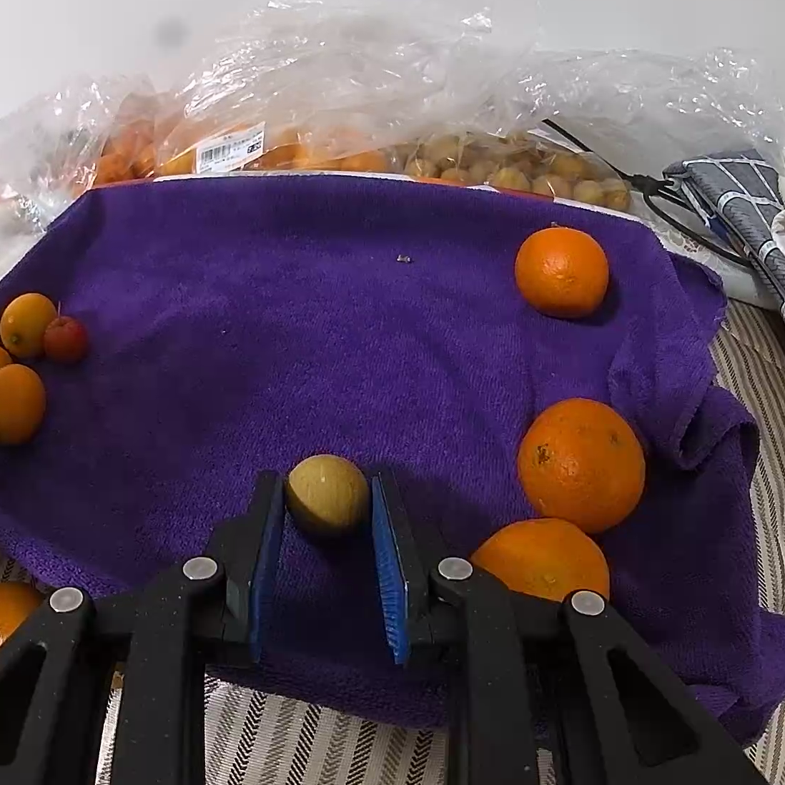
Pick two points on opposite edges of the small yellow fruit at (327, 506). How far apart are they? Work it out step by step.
Real size ≈ 2.3 cm
Endpoints: (327, 455), (327, 538)
Size in pixels = 538 - 455 = 83 px
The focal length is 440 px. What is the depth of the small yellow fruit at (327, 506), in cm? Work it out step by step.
Depth = focal length × real size / size in pixels = 440 × 2.3 / 83 = 12.2 cm
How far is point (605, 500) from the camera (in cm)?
9.8
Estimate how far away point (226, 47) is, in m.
0.28
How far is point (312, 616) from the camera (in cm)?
11.1
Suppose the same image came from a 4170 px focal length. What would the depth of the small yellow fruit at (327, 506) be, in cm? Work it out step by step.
Depth = focal length × real size / size in pixels = 4170 × 2.3 / 83 = 115.6 cm
